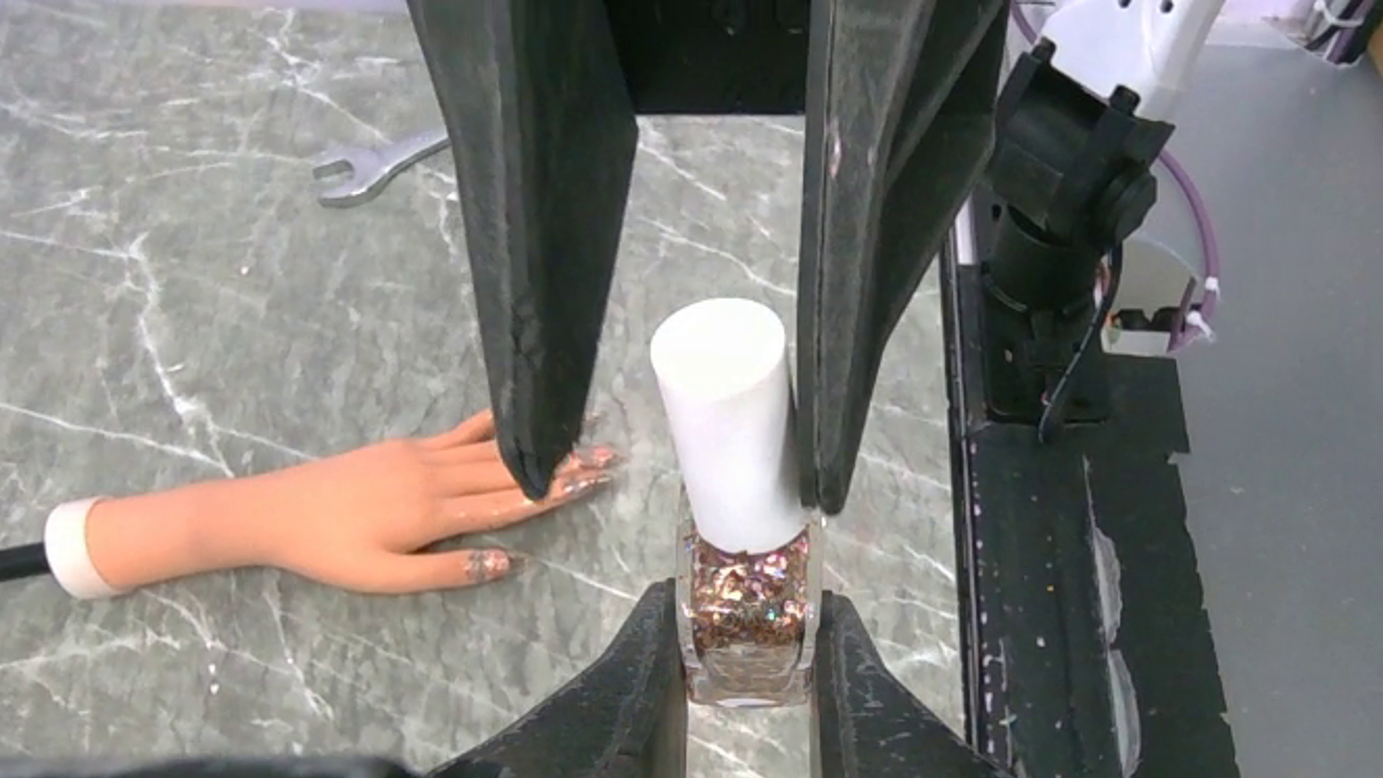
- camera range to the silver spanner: 23 inches.
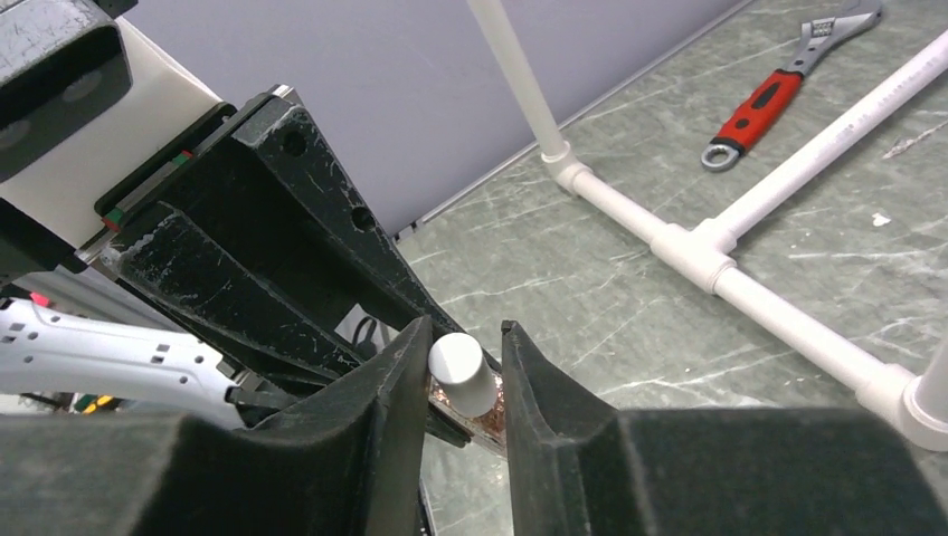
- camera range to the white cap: 5 inches.
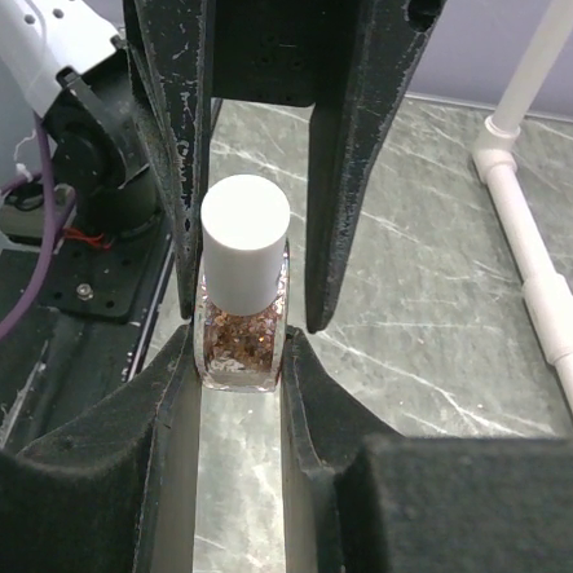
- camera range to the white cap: 4 inches.
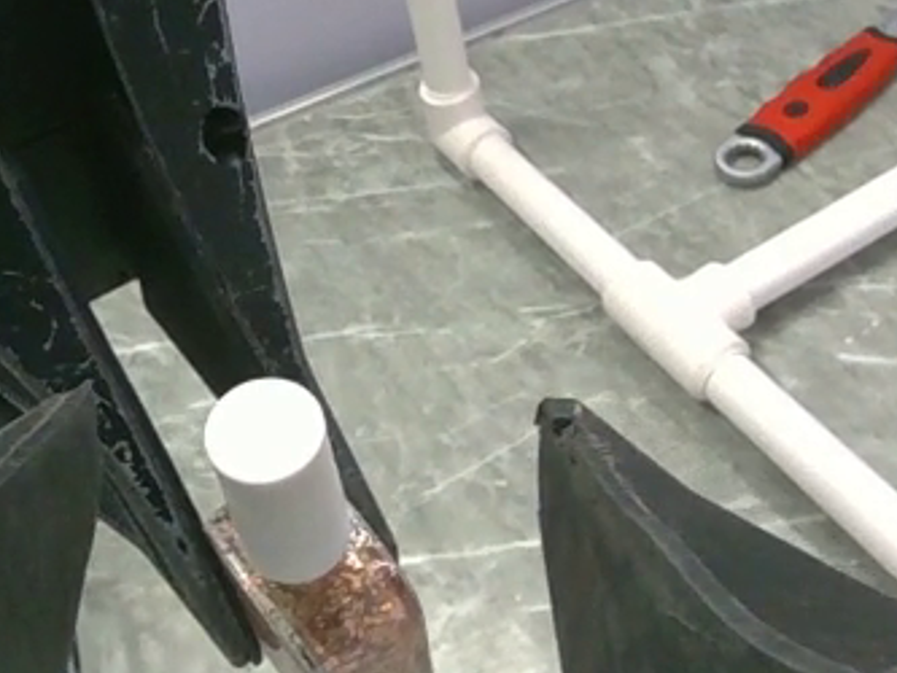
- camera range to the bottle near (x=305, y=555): 6 inches.
